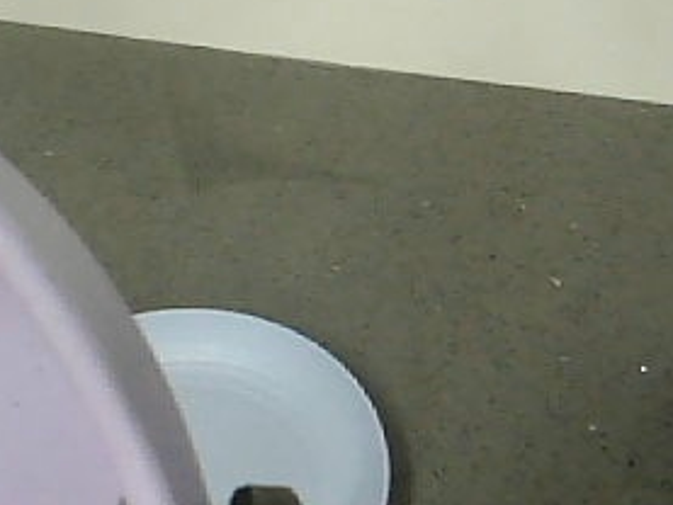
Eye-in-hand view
Q1. which of pixel column 324, row 231 and pixel column 253, row 396 does the camera see from farther away
A1. pixel column 324, row 231

Q2. Please estimate how far pixel column 8, row 91 lies from pixel column 324, row 231. (Unit: centimeters) Roughly is fine. Leave out the unit.
A2. 29

Q3. Kindly provide the distance between pixel column 666, row 282 and pixel column 404, row 244. (Unit: centimeters) Roughly is fine. Leave out the unit.
A3. 15

Q4. In this image, which is closer: pixel column 8, row 91 or pixel column 404, row 244?
A4. pixel column 404, row 244

Q5. how far is it pixel column 253, row 396 to pixel column 387, row 78
(Unit: centimeters) Roughly is fine. Leave out the unit.
A5. 32

Q6. Find the depth of pixel column 387, row 78. (Unit: centimeters) Roughly is fine. Leave out the unit.
A6. 87

Q7. is pixel column 601, row 185 closer than 100 centimeters to the camera
(Y/N)
A7. Y

